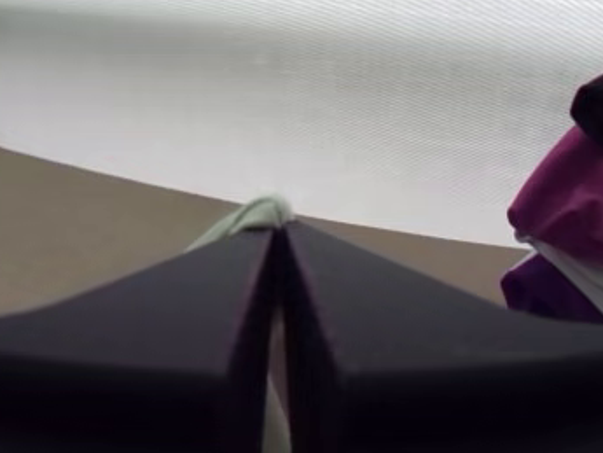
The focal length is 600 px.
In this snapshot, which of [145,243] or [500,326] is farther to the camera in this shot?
[145,243]

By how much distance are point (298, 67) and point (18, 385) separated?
21.57 inches

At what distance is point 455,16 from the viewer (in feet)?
1.621

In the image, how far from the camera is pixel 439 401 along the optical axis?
41 millimetres

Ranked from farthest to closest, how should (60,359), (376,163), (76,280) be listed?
1. (376,163)
2. (76,280)
3. (60,359)

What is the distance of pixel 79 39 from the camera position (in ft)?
2.001

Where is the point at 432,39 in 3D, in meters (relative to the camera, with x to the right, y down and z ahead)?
(0.119, -0.165, 0.512)

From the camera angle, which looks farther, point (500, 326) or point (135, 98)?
point (135, 98)

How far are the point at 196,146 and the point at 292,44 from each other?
0.542 feet

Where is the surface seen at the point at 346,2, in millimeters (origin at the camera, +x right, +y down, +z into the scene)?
(42, -200, 513)

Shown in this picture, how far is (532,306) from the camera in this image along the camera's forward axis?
1.151 feet

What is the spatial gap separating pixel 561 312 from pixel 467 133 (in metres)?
0.263

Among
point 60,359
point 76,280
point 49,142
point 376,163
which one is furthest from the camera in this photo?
point 49,142

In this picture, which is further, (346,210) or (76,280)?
(346,210)

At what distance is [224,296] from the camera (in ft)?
0.214

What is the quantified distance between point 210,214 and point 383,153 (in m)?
0.180

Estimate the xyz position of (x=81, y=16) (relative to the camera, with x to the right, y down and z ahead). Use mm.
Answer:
(-242, -220, 593)

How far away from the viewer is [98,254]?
0.494 metres

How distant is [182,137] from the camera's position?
642mm

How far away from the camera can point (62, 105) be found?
66.9 centimetres

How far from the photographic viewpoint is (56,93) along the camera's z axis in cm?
66.1

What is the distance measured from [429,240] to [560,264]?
0.191m

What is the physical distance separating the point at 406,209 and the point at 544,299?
282 mm
